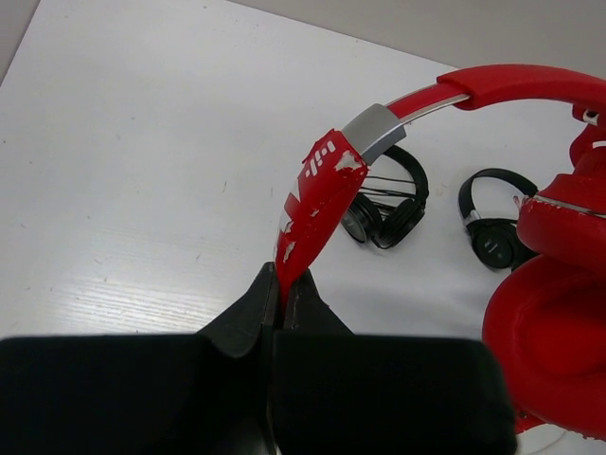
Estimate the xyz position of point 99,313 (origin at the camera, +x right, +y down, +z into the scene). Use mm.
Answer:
(-234, 95, 425)

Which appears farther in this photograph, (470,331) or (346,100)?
(346,100)

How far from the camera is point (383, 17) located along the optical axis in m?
0.60

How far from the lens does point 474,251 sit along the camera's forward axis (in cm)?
56.5

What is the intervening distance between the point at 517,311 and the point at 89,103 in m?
0.54

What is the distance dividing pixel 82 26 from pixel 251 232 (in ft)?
1.25

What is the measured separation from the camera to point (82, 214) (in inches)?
17.72

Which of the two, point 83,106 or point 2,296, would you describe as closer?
point 2,296

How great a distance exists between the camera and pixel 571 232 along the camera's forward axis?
0.14 m

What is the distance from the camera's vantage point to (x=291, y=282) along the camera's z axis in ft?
0.39

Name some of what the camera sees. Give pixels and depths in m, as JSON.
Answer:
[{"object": "bright red over-ear headphones", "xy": [312, 204], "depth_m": 0.110}]

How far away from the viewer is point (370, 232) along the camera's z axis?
0.48 meters

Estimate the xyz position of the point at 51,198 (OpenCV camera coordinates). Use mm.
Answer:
(-305, -39, 446)

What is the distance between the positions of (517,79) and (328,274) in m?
0.41

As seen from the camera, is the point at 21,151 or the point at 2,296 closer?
the point at 2,296

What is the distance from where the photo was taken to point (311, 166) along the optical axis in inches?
4.38

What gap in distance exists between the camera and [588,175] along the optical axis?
5.53 inches

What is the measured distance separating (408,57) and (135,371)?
2.379 feet
